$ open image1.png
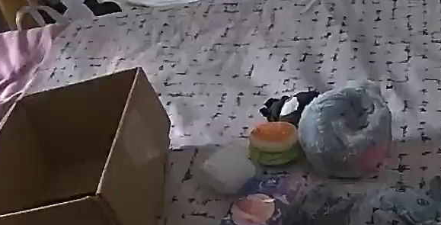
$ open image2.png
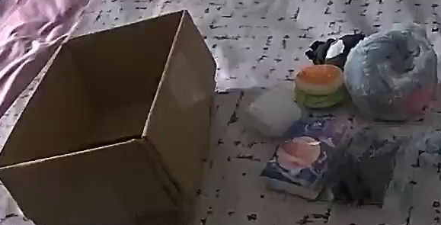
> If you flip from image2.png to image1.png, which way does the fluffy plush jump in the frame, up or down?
Down
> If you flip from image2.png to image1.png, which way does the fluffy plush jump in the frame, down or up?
Down
